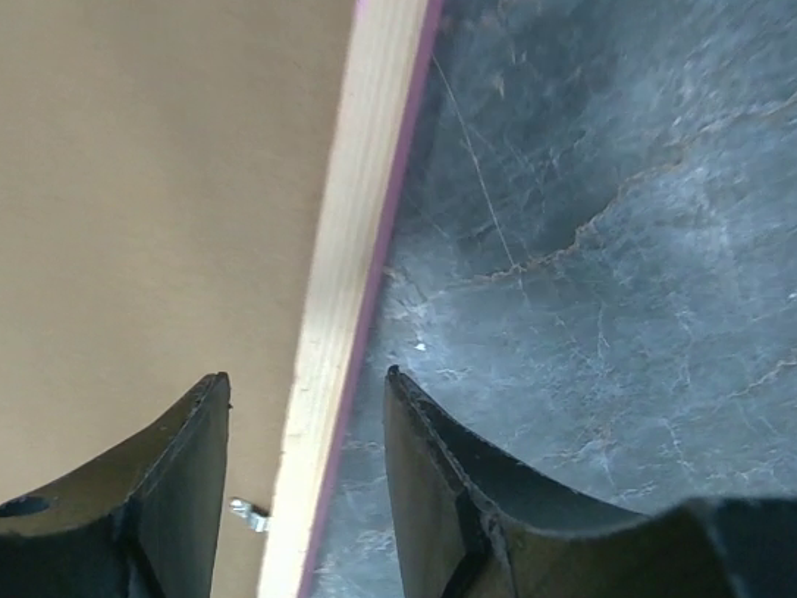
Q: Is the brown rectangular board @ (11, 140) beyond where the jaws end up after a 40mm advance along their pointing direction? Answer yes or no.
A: yes
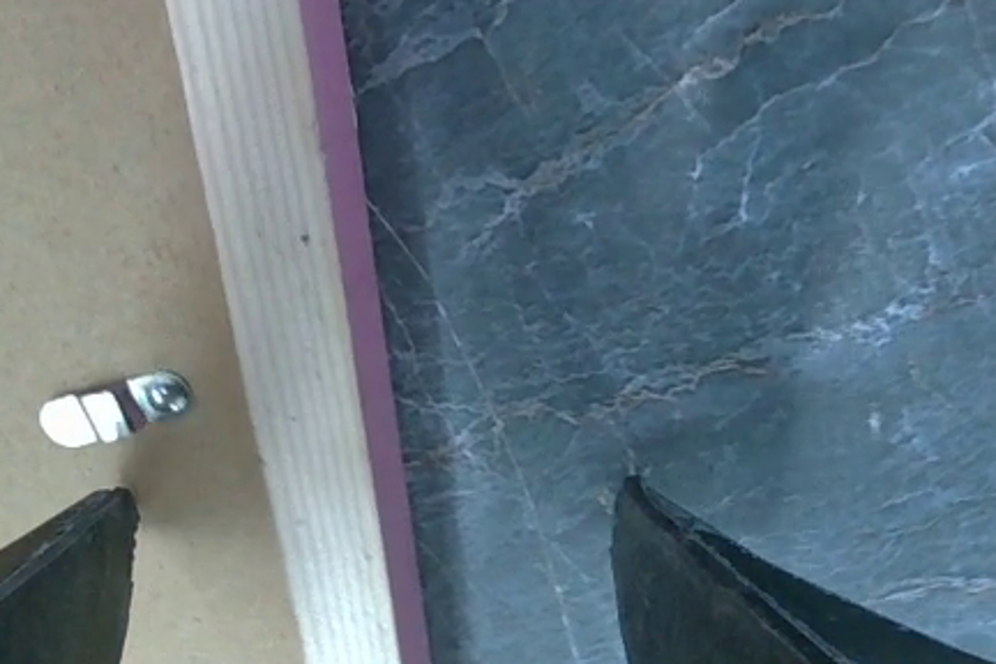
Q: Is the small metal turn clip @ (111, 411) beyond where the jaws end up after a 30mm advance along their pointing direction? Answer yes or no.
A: no
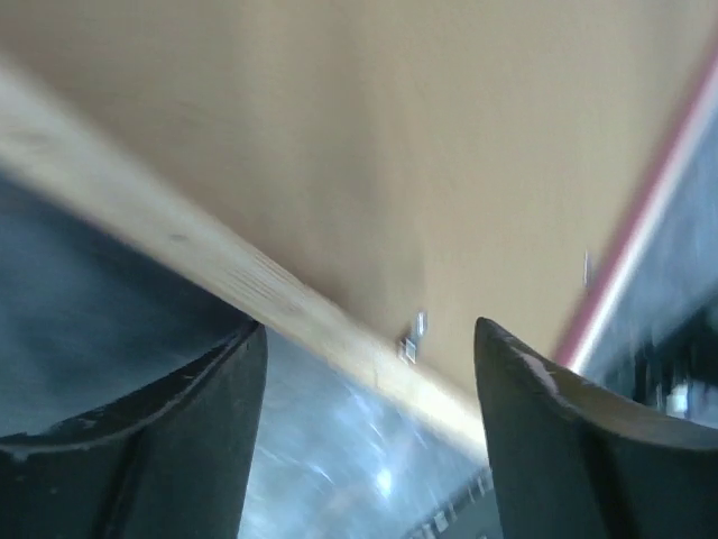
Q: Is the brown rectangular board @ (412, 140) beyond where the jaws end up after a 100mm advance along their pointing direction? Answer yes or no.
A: no
